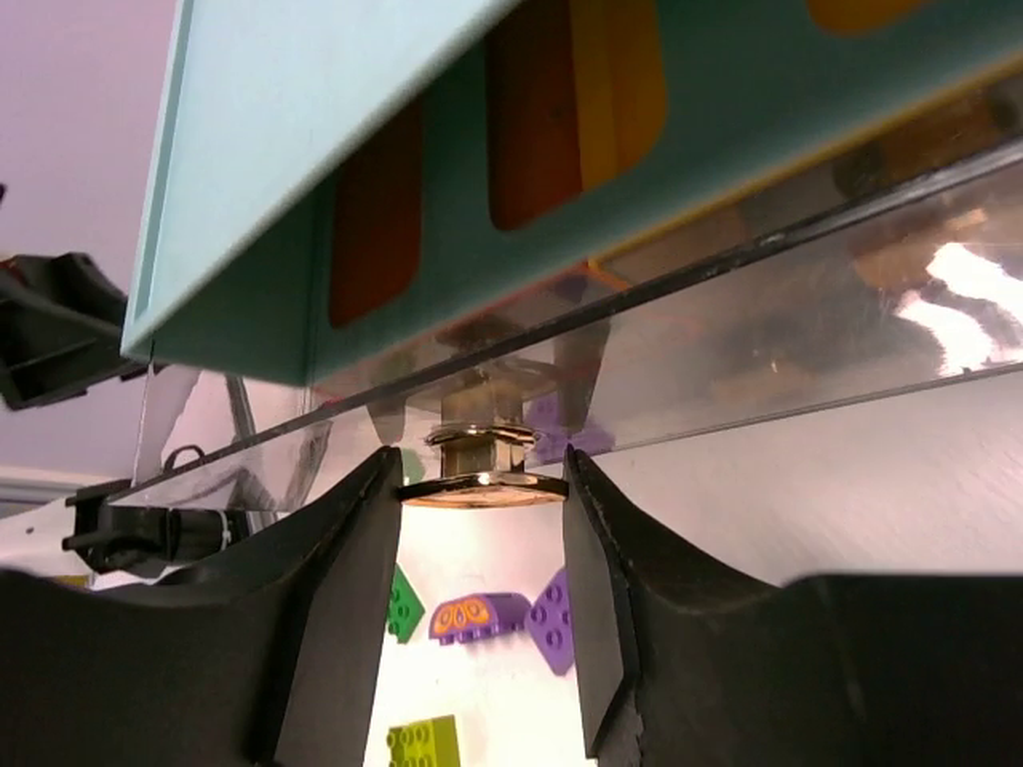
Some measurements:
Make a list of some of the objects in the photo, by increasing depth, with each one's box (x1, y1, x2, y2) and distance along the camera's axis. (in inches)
- teal storage box: [123, 0, 1023, 395], 11.9 in
- purple toy block: [526, 569, 574, 676], 13.3 in
- purple toy block: [430, 593, 529, 646], 14.2 in

